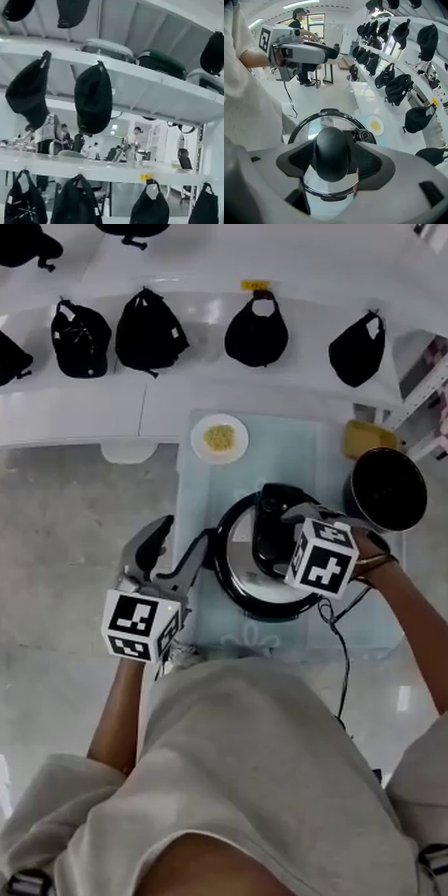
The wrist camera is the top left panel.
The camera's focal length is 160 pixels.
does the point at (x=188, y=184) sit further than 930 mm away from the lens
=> No.
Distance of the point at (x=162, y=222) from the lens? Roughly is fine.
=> 486 mm.
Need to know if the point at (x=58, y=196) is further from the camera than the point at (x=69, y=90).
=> No.
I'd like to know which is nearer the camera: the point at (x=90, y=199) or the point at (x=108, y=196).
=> The point at (x=90, y=199).
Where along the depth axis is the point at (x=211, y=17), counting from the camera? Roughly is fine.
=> 1482 mm.
